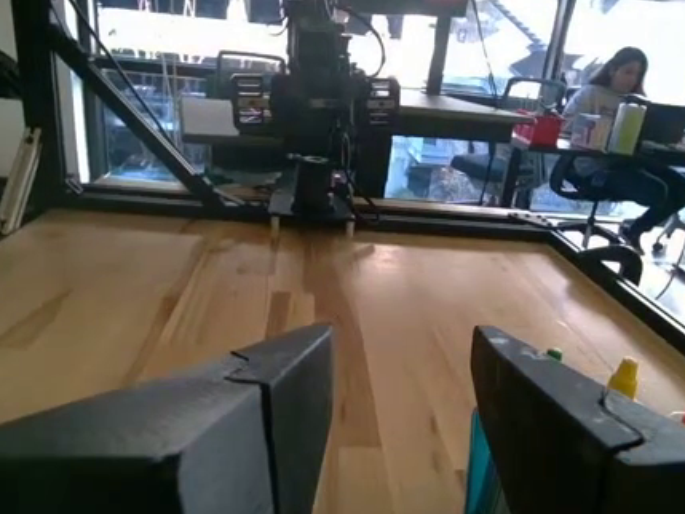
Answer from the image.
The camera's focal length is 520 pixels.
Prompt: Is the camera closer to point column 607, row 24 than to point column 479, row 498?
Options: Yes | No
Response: No

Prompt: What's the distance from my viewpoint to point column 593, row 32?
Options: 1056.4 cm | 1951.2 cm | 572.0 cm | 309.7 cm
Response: 309.7 cm

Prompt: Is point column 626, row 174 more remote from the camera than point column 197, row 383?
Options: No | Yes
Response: Yes

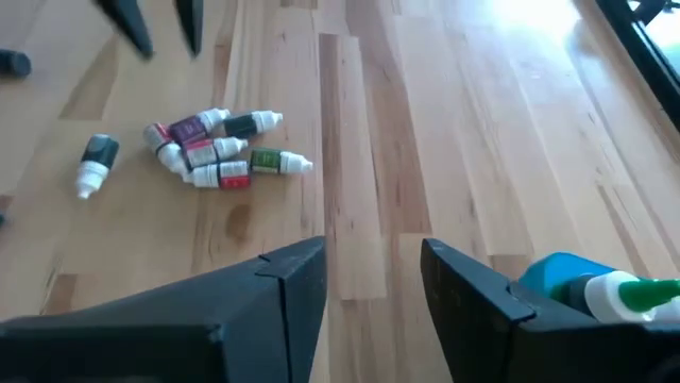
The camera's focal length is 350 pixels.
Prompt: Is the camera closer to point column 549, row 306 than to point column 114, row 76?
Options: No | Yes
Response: Yes

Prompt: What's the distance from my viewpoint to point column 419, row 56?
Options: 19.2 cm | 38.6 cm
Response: 38.6 cm

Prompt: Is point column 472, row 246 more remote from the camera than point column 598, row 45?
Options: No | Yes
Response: No

